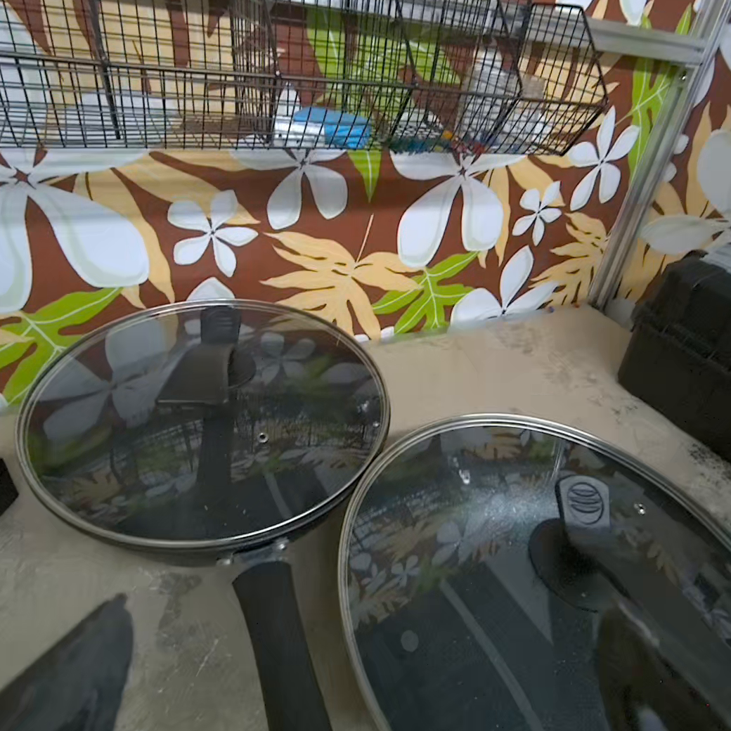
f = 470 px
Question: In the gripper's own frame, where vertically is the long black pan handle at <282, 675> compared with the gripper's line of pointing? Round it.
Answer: Down: 0.15 m

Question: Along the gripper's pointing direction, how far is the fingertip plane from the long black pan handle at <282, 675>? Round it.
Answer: 0.08 m

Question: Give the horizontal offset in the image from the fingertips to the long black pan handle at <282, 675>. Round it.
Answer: Left: 0.04 m

